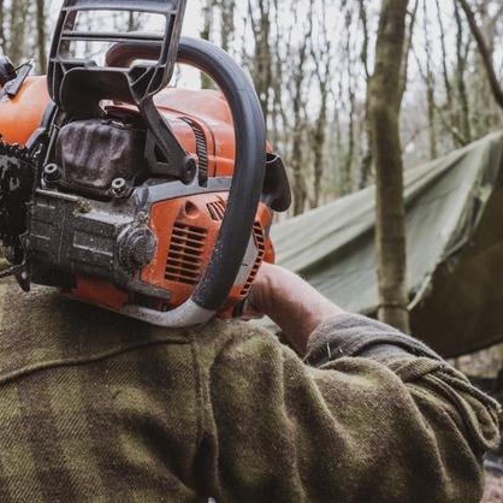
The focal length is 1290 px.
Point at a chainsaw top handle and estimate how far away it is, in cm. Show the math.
Position in the image: (241, 175)
Edges: (214, 45), (217, 309)
Apparent span = √((217 - 214)² + (309 - 45)²) = 264 px
True span ≈ 24.0 cm
Distance from the camera = focal length · true span / apparent span = 1290 · 24.0 / 264 = 117.3 cm
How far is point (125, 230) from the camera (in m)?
1.138
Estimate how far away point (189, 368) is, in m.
1.200
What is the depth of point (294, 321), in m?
1.476
